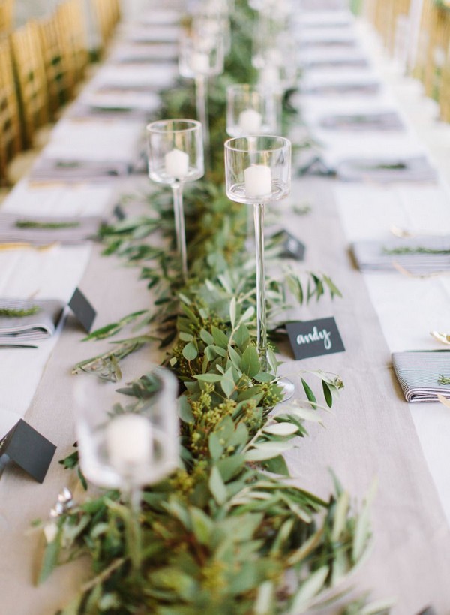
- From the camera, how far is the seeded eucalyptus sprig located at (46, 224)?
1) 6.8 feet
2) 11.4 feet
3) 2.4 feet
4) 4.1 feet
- 1) 6.8 feet
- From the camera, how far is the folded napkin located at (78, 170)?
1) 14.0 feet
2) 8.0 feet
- 2) 8.0 feet
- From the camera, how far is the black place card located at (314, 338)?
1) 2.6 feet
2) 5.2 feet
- 2) 5.2 feet
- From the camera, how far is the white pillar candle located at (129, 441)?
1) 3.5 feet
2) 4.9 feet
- 1) 3.5 feet
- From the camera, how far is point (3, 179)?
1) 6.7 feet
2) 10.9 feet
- 2) 10.9 feet
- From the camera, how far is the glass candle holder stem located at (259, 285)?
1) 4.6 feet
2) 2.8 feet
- 1) 4.6 feet
